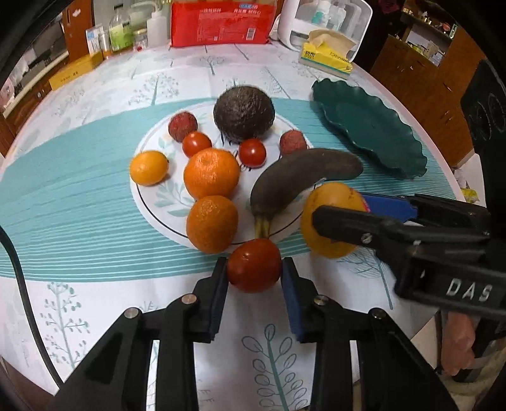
[request] With x counting up from the image's left edge, would assigning the dark banana located at x=300, y=176's x to the small yellow citrus located at x=148, y=167 by mistake give an x that is too small or too large?
A) too small
B) too large
[reply] B
[request] Tap the red tomato located at x=254, y=265 on its left side, camera view. Does the red tomato located at x=254, y=265 end up closer or farther, relative to the small yellow citrus located at x=148, y=167?
A) farther
B) closer
[reply] A
